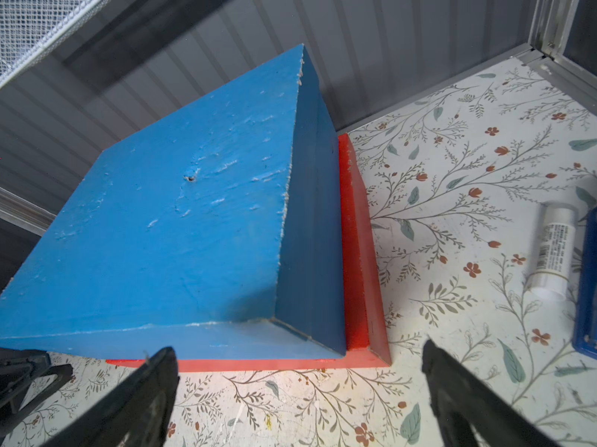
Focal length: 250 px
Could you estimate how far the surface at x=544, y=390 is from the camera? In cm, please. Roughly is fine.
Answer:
22 cm.
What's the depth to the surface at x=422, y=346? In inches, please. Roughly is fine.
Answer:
It's about 11 in away.
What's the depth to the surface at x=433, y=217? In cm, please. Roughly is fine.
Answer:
Its depth is about 35 cm.
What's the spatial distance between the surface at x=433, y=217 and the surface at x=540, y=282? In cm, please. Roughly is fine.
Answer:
It comes to 13 cm.
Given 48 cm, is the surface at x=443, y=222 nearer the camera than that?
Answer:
Yes
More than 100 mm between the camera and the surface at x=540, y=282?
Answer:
Yes
